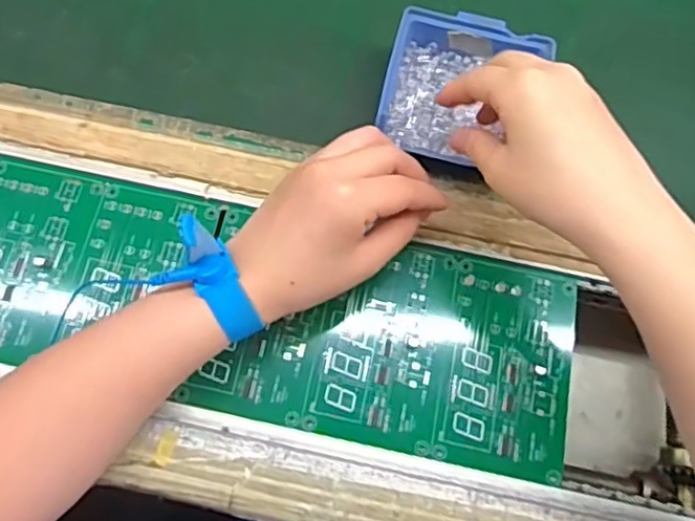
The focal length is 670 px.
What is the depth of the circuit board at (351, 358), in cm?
41.5
